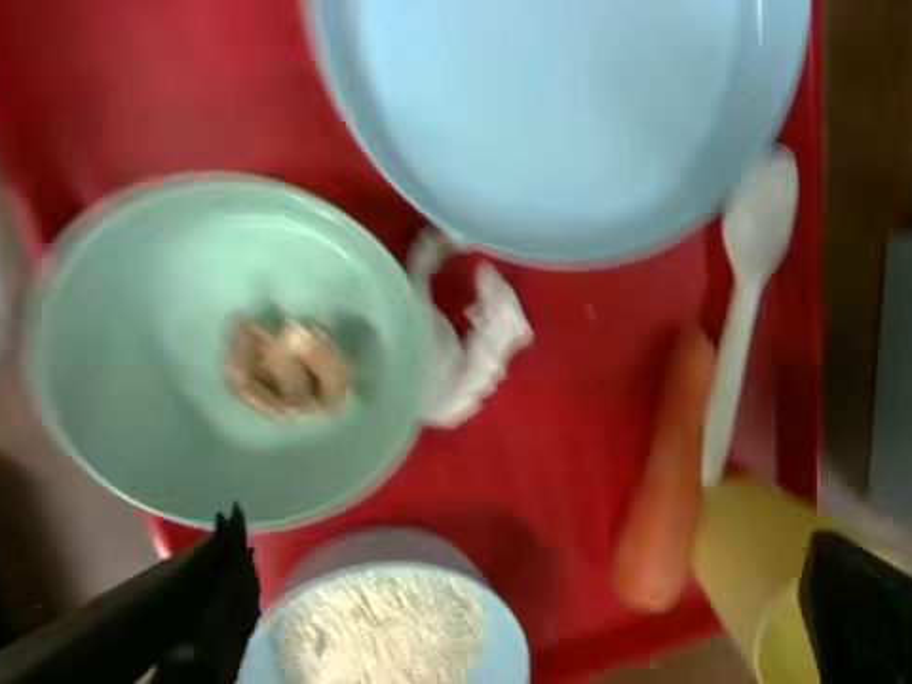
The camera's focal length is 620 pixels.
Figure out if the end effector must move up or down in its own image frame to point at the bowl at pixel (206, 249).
up
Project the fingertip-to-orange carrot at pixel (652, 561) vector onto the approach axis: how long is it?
roughly 5.3 inches
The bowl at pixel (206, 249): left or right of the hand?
left
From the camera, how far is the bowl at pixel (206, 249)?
roughly 8.1 inches
